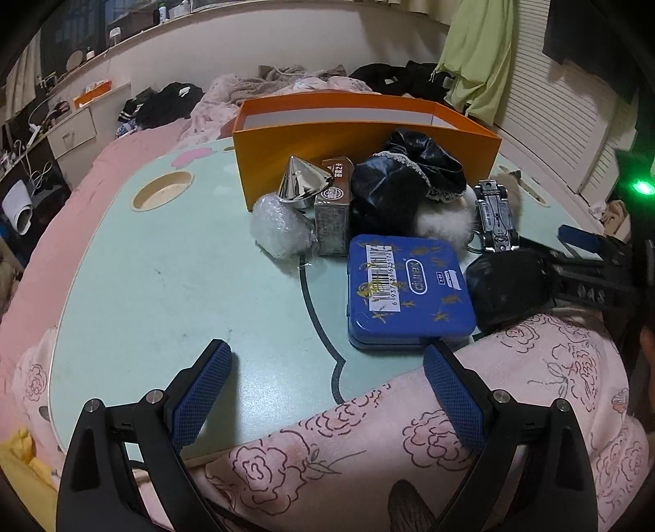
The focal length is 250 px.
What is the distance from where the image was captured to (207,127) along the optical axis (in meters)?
0.656

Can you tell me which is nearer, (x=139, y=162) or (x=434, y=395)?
(x=434, y=395)

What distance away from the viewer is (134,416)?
53 mm

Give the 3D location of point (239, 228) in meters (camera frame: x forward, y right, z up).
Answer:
(0.177, -0.064, 0.034)

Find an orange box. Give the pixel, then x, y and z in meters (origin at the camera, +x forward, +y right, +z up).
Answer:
(369, 135), at (0.161, 0.031, 0.101)

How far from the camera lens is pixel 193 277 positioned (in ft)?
0.481

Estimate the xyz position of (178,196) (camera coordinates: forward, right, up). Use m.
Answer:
(0.210, -0.146, 0.077)

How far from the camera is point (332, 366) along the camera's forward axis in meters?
0.115

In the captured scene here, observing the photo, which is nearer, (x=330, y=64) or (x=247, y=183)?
(x=247, y=183)

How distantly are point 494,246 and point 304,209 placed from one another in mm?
137

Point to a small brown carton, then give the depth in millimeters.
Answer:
(334,213), 138 millimeters

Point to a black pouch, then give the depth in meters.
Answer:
(508,287), 0.111 meters

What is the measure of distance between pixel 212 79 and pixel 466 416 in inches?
59.88

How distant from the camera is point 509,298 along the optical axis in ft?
0.358

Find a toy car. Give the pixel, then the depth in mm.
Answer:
(495,217), 158 mm

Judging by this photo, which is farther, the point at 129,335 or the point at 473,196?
the point at 473,196

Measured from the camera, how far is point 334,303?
0.138 metres

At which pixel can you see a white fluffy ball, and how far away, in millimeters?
[444, 221], 146 millimeters

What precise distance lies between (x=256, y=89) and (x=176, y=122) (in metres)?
0.412

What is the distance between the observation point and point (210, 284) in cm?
14.4

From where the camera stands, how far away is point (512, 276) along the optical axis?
0.375ft

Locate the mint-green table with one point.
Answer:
(164, 287)

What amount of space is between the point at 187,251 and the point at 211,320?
0.065m
